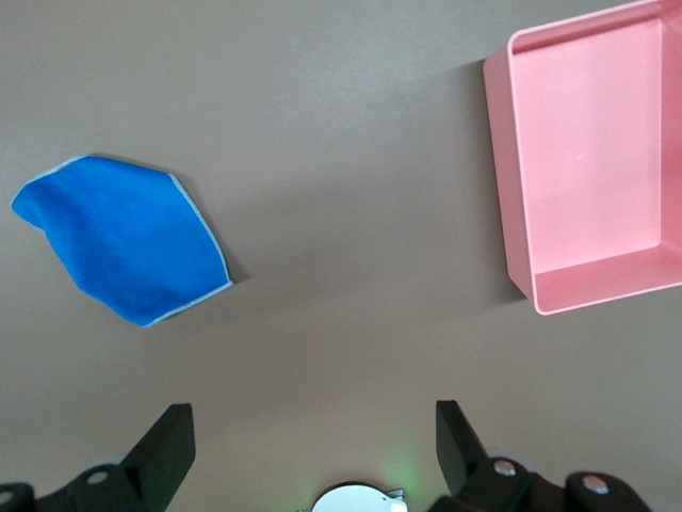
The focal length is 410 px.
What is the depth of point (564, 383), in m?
0.653
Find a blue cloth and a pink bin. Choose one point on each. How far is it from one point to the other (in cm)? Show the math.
Blue cloth: pixel (122, 223), depth ~ 55.6 cm
Pink bin: pixel (583, 90), depth ~ 52.3 cm
Difference across the image ~ 63.1 cm
Depth difference = 55.6 - 52.3 = 3.3 cm
Distance = sqrt(difference across the image**2 + depth difference**2) = sqrt(63.1**2 + 3.3**2) = 63.2 cm
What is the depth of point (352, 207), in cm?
56.1
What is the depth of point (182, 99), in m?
0.515
